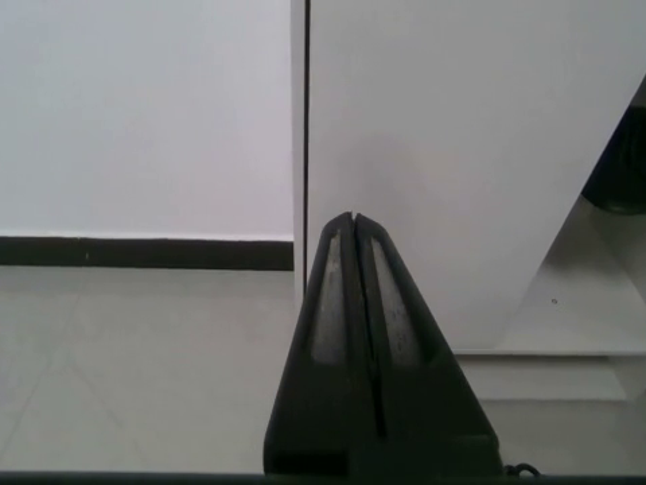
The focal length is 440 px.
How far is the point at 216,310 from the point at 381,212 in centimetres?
45.2

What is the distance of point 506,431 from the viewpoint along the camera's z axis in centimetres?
61.5

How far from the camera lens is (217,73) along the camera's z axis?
21.90 inches

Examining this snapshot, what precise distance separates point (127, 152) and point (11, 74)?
16.2cm

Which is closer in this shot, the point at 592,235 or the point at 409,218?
the point at 409,218

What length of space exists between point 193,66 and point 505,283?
1.461 feet

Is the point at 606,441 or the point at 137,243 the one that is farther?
the point at 137,243

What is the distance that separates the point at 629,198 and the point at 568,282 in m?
0.24

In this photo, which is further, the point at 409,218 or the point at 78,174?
the point at 78,174

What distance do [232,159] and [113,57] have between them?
19.6 centimetres

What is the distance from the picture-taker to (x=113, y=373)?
650mm

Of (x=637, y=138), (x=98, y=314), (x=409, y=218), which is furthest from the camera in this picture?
(x=98, y=314)

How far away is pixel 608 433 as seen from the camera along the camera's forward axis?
0.62 meters

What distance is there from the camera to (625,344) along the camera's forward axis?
1.835 feet

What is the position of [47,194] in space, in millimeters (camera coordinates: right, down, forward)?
(-433, -75, 686)

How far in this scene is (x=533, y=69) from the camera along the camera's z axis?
29.2cm

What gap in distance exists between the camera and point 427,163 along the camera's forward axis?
0.34 metres

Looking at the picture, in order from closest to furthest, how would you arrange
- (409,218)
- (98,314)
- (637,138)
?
1. (409,218)
2. (637,138)
3. (98,314)

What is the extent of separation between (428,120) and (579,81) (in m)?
0.10

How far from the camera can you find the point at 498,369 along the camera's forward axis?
2.160ft

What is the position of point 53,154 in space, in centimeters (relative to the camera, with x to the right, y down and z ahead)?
(-39.3, -12.8, 63.6)

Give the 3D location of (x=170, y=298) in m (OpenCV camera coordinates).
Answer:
(-0.261, 0.095, 0.750)

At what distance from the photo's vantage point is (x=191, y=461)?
0.57 meters
